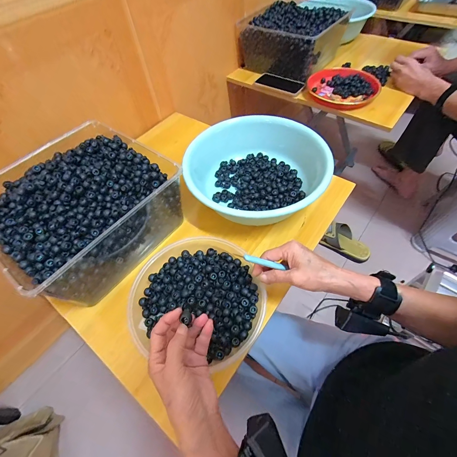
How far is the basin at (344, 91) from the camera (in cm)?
79.7
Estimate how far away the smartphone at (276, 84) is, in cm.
83.9
